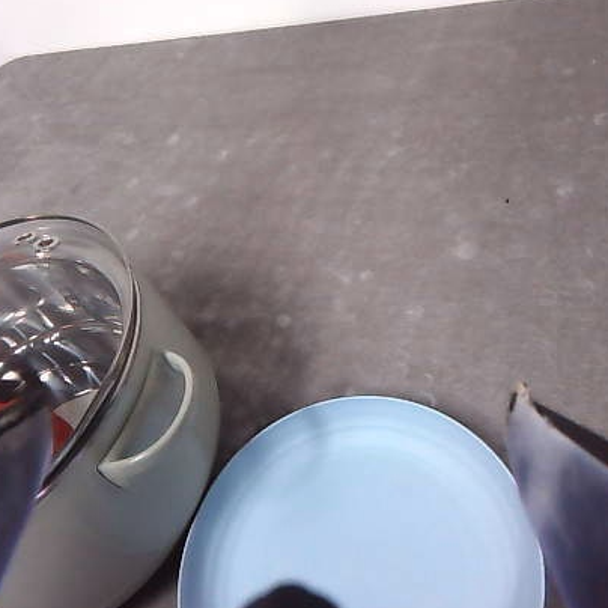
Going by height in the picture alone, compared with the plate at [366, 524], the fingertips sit higher.
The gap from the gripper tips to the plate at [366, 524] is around 0.296 meters.
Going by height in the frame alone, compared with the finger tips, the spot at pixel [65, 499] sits lower.
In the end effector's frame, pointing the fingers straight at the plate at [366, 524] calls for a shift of 0.051 meters right and 0.207 meters down.
